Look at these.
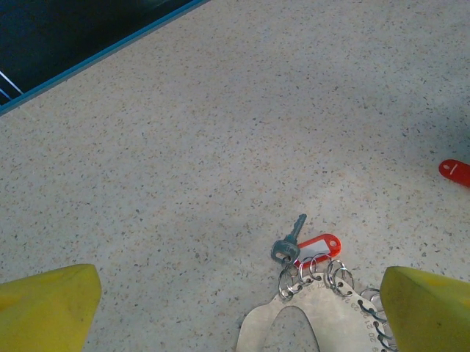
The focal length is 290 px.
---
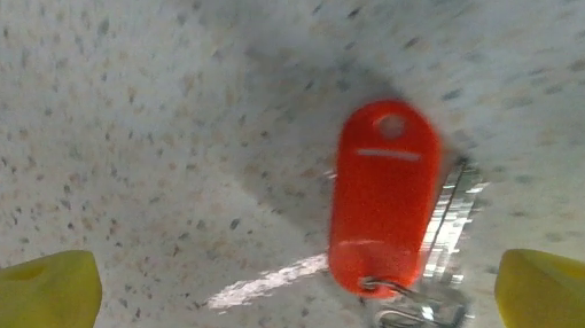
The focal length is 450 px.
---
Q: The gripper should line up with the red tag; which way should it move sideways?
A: right
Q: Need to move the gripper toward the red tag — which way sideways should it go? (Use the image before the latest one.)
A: right
